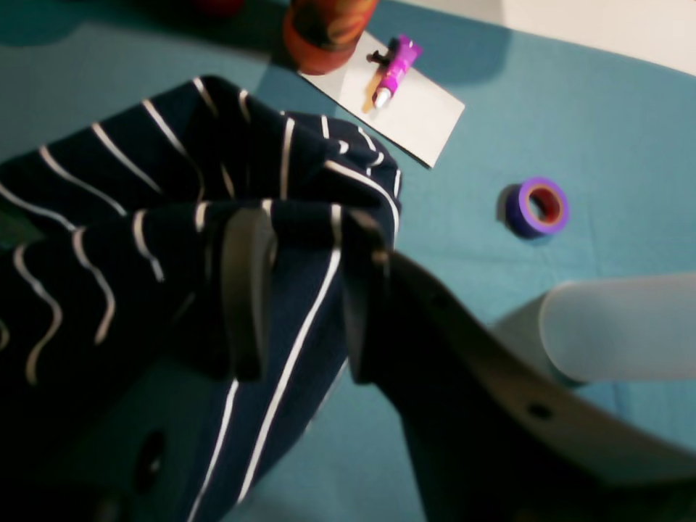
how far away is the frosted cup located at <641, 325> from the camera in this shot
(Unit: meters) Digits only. 0.263
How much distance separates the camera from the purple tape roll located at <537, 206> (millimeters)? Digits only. 351
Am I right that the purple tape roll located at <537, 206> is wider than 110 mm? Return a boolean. false
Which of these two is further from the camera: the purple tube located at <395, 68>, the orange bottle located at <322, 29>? purple tube
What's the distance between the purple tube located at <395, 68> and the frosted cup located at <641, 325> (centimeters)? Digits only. 26.6
